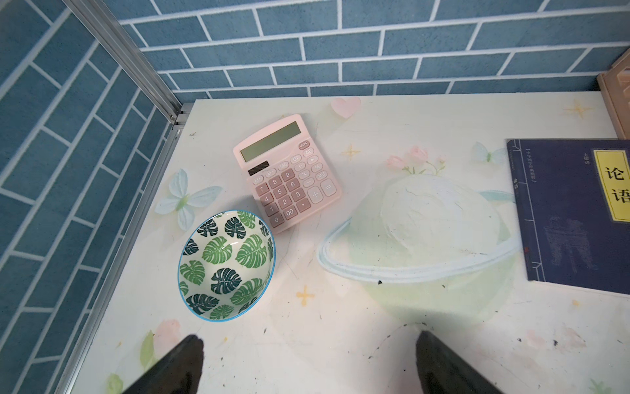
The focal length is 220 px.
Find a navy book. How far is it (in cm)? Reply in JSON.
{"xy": [569, 175], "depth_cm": 28.2}
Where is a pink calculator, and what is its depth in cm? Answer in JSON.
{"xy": [292, 181], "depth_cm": 32.5}
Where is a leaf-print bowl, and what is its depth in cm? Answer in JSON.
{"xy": [228, 255], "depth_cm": 30.9}
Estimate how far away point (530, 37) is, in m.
0.30
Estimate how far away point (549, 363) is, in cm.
22.4
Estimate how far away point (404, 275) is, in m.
0.27
